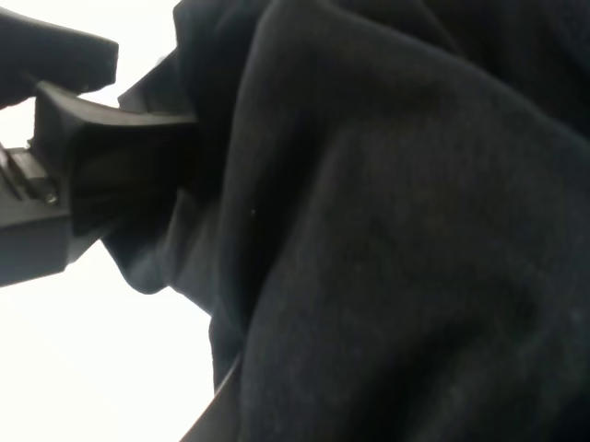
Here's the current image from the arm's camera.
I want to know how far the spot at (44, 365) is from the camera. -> 44.8 centimeters.
